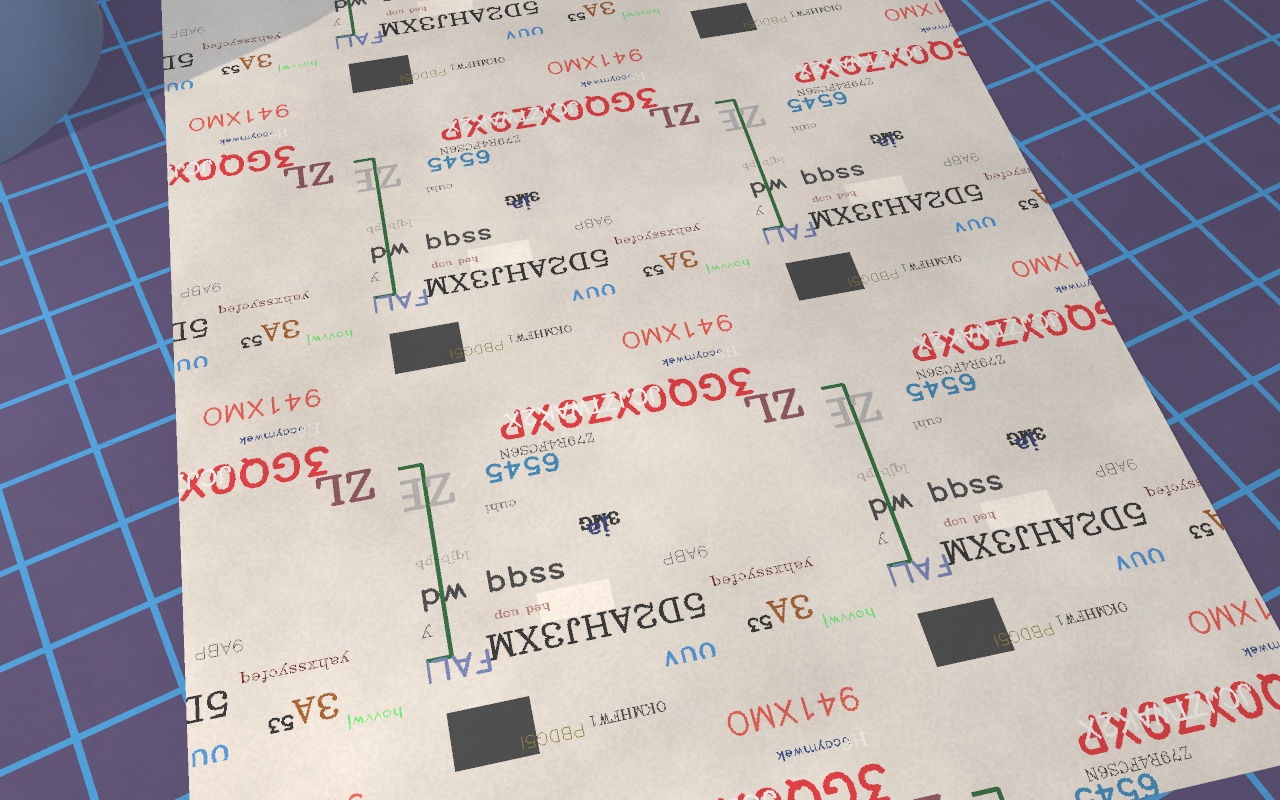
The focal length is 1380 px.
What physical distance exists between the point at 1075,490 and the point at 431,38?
0.21 metres

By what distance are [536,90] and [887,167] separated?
9.3 centimetres

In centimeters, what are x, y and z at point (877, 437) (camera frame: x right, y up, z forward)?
(5.1, -0.8, 29.7)

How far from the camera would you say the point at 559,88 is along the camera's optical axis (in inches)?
14.25

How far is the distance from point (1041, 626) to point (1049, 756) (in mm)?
27

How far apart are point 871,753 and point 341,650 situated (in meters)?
0.10

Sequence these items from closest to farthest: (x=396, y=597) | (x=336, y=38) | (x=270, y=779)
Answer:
(x=270, y=779) < (x=396, y=597) < (x=336, y=38)

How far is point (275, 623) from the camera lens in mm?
273

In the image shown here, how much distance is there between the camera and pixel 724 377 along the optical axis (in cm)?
30.7

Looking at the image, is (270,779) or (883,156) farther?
(883,156)

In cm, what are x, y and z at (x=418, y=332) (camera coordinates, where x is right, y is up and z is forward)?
(-5.1, 1.5, 31.5)

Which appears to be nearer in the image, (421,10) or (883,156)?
(883,156)

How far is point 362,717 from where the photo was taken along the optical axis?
0.858ft

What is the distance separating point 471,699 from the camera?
0.26 m

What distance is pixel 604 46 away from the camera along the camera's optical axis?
0.37 meters

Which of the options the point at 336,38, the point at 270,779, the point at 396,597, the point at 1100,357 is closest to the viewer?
the point at 270,779

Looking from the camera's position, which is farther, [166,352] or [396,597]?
[166,352]

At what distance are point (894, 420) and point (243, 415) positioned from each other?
5.60 inches

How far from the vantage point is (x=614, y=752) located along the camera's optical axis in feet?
0.84

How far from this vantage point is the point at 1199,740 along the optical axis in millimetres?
258

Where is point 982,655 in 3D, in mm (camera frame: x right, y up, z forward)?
(66, -50, 268)

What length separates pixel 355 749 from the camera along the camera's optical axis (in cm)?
25.8

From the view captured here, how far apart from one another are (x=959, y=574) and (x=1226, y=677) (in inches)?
2.09
